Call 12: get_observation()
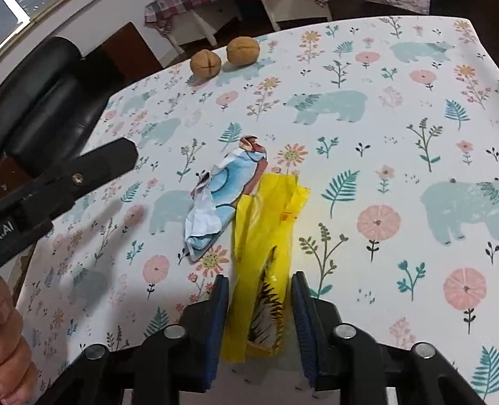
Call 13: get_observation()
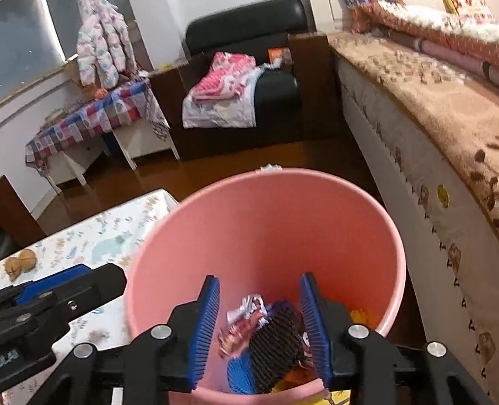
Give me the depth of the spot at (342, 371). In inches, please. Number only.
2.4
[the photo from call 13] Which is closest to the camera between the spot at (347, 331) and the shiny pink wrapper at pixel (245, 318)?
spot at (347, 331)
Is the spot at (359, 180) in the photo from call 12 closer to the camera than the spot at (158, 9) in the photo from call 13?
Yep.
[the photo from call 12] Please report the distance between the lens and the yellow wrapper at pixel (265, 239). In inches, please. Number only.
5.1
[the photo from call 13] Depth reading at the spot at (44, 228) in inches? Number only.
59.9
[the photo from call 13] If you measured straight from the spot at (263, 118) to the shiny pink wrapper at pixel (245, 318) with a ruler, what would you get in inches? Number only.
43.9
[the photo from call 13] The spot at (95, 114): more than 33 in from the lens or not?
Yep.
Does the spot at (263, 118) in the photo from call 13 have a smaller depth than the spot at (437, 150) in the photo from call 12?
Nope.
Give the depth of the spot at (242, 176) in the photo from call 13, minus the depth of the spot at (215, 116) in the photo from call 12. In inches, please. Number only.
1.8
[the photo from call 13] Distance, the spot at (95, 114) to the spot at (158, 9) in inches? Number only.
34.6
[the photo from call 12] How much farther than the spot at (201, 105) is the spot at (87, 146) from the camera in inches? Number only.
3.1
